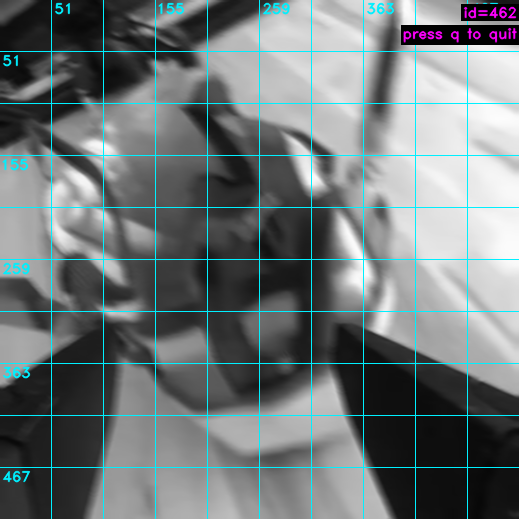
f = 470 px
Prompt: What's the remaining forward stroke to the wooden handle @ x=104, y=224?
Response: That'd be 138 mm.

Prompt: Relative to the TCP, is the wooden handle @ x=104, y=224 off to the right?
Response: no

